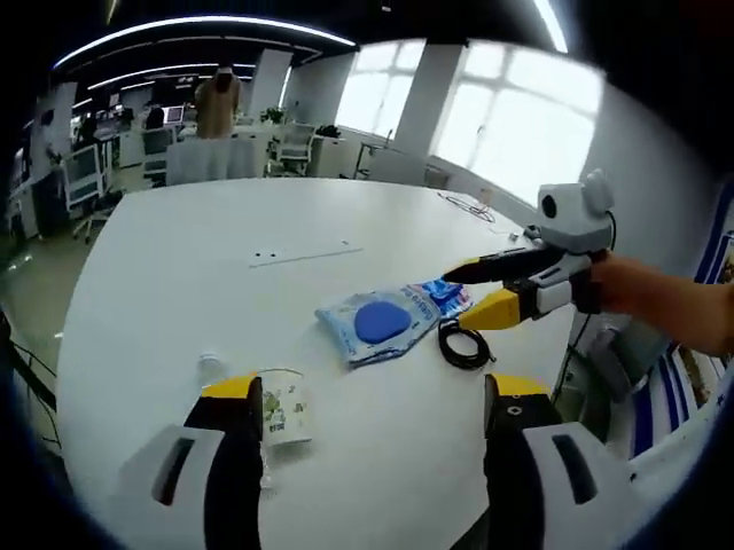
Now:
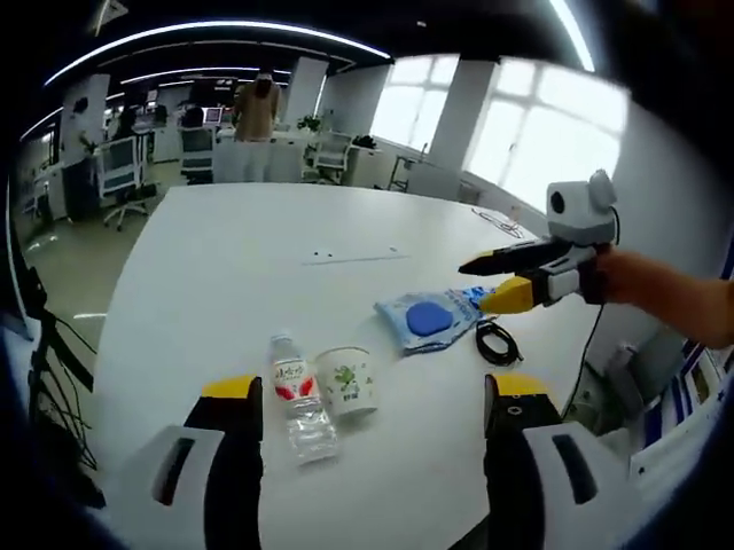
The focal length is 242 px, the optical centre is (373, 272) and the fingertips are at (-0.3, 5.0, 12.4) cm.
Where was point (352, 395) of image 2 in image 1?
[278, 426]
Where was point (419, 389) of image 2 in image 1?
[368, 406]
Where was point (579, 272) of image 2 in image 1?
[572, 283]
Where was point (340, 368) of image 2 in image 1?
[265, 393]
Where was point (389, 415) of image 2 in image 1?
[337, 437]
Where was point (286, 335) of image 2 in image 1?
[213, 353]
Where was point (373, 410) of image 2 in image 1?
[307, 440]
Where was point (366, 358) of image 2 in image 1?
[298, 379]
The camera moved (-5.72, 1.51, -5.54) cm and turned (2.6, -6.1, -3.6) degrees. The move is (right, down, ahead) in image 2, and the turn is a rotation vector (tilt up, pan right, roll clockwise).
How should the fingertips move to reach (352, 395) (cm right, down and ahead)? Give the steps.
Same point in image 1: (278, 426)
Lens distortion: too large to triangulate
Depth by eye ≈ 24.7 cm
Right of the camera ≈ -2.4 cm
Down from the camera ≈ 13.9 cm
From the fingertips = (right, down, depth) - fingertips = (-2.4, 13.9, 24.7) - (-0.3, 5.0, 12.4) = (-2.1, 8.9, 12.3) cm
Between the fingers? no
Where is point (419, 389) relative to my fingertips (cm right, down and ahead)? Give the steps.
Same point in image 1: (368, 406)
Lens distortion: too large to triangulate
Depth by eye ≈ 33.4 cm
Right of the camera ≈ 6.9 cm
Down from the camera ≈ 17.7 cm
From the fingertips = (right, down, depth) - fingertips = (6.9, 17.7, 33.4) - (-0.3, 5.0, 12.4) = (7.2, 12.7, 21.0) cm
Between the fingers? no
